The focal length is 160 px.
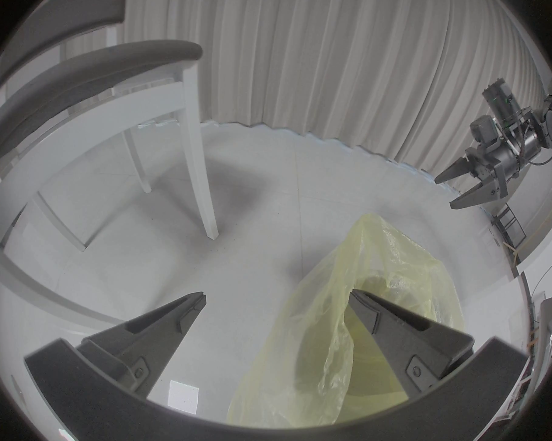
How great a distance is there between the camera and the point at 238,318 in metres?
0.337

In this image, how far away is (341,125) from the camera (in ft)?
3.243

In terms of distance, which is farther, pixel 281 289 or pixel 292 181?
pixel 292 181

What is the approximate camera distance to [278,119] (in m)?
0.983

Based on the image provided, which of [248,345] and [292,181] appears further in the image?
[292,181]

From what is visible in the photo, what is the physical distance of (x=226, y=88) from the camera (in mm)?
830

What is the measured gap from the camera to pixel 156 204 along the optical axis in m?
0.497

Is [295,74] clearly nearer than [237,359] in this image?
No

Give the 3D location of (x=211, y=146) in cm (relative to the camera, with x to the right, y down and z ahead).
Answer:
(-35.8, -41.3, 79.9)

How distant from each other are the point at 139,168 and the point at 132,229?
0.224 meters

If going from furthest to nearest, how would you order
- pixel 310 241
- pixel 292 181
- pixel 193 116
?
pixel 292 181 → pixel 310 241 → pixel 193 116

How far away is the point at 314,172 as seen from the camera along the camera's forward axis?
771mm

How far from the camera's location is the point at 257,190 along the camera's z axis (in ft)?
2.030

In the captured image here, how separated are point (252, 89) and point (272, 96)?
5.46 inches

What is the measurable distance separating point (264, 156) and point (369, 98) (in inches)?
32.31

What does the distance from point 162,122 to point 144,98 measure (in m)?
1.353

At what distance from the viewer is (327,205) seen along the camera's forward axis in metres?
0.629

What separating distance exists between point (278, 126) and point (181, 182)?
30.96 inches

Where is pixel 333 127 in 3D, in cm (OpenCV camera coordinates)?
(41.4, -65.3, 98.7)

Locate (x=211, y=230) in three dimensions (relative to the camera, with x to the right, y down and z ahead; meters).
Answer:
(-0.175, 0.029, 0.413)

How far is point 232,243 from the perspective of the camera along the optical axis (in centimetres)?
45.9

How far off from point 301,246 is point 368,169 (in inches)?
31.30

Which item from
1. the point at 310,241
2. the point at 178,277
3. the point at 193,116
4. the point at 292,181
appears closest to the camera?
the point at 193,116
